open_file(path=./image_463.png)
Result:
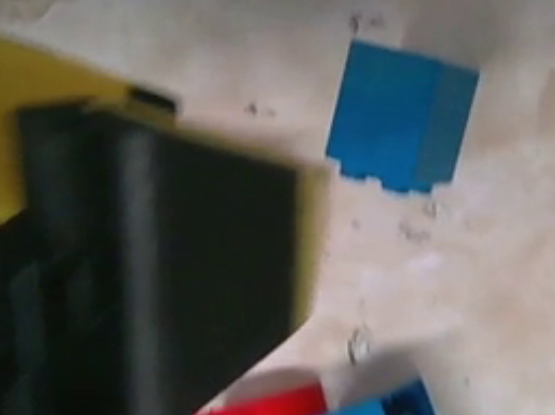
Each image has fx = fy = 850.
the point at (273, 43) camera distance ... 32.3 centimetres
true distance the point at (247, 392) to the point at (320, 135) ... 10.3 centimetres
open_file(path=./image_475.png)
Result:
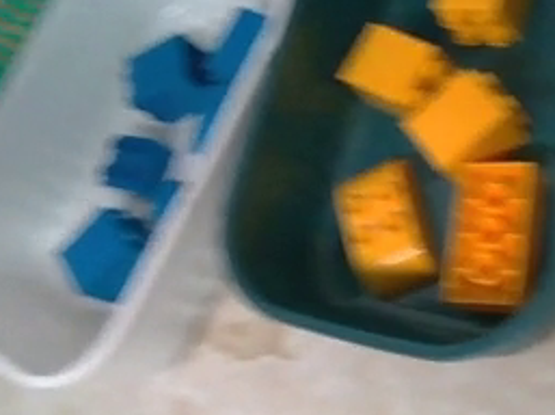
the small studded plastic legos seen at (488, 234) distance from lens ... 36.1 centimetres
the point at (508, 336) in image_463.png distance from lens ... 27.0 centimetres
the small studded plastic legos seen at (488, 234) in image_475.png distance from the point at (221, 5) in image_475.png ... 23.8 centimetres
